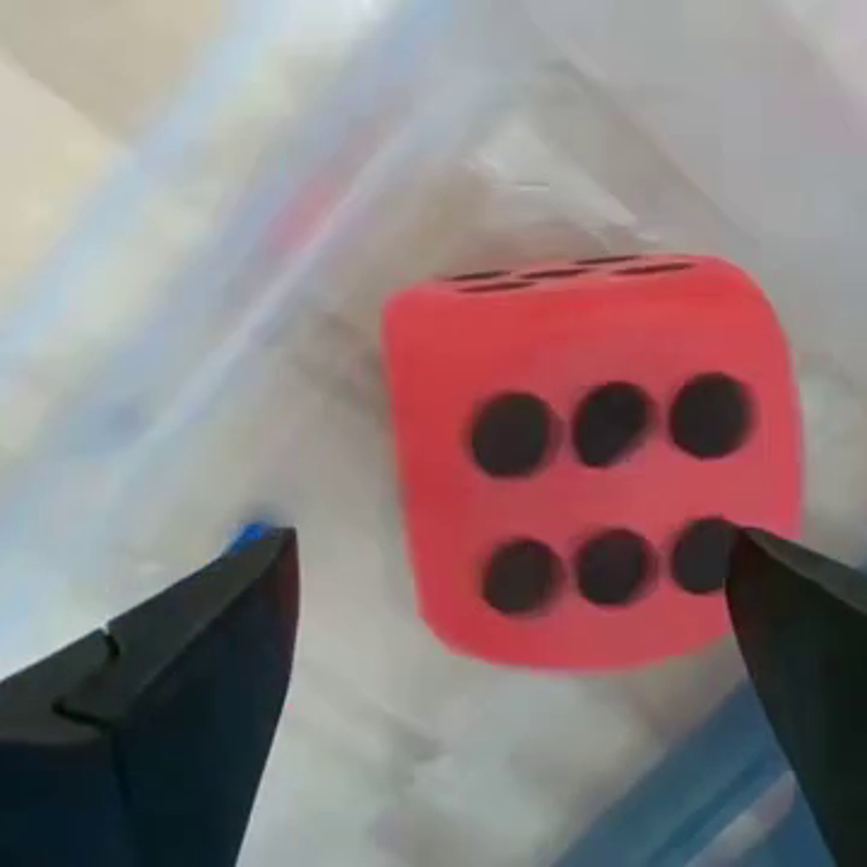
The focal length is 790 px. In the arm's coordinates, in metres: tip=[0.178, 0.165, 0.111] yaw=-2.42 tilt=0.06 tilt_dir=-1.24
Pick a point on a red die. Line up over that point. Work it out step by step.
Red die: at (593, 384)
Going straight down, the gripper lands at: (499, 454)
Offset right in the image ≈ 0.018 m
Offset up in the image ≈ 0.013 m
Image right, in the arm's axes = (cos(yaw), sin(yaw)) = (cos(-2.42), sin(-2.42)) = (-0.751, -0.661)
Image up, in the arm's axes = (-sin(yaw), cos(yaw)) = (0.661, -0.751)
Move = offset right × image right + offset up × image up = 0.018 × (-0.751, -0.661) + 0.013 × (0.661, -0.751) = (-0.005, -0.022) m
New position = tip + move = (0.178, 0.165) + (-0.005, -0.022) = (0.173, 0.143) m
Length of the move = √((-0.005)² + (-0.022)²) = 0.023 m
Already lined up (within 0.02 m)? 0.023 ≥ 0.02, so no
